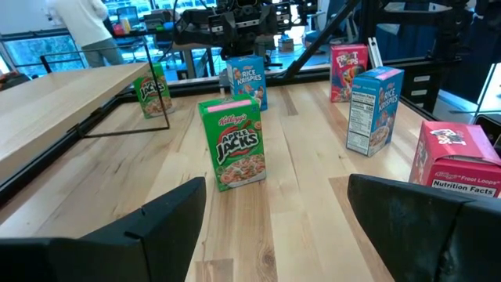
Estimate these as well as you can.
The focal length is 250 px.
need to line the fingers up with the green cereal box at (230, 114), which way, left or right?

Left.

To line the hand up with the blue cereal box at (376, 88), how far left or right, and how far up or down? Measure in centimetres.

15.9 cm to the right / 0.8 cm up.

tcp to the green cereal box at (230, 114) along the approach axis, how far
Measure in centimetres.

20.9 cm.

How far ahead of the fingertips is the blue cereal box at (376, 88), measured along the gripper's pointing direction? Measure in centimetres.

25.3 cm.

